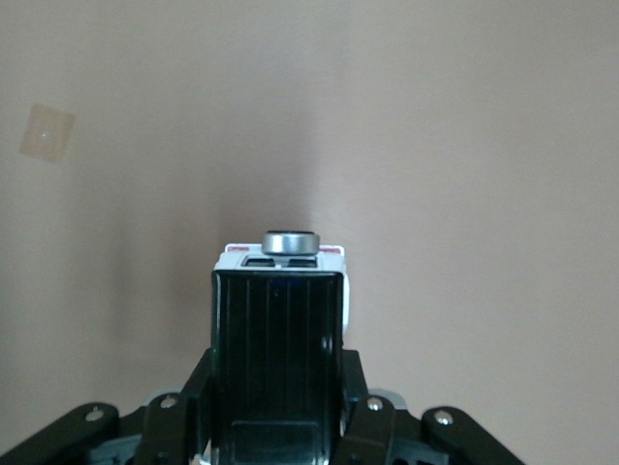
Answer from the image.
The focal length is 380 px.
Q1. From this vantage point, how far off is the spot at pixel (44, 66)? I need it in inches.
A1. 8.1 inches

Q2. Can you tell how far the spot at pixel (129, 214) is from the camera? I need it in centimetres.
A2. 21.0 centimetres

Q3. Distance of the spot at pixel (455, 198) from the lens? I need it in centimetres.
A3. 23.0 centimetres

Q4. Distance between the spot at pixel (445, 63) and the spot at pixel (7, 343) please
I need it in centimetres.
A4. 29.3 centimetres

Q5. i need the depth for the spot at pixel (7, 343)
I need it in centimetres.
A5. 20.3 centimetres

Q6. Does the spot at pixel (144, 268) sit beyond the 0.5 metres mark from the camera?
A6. no

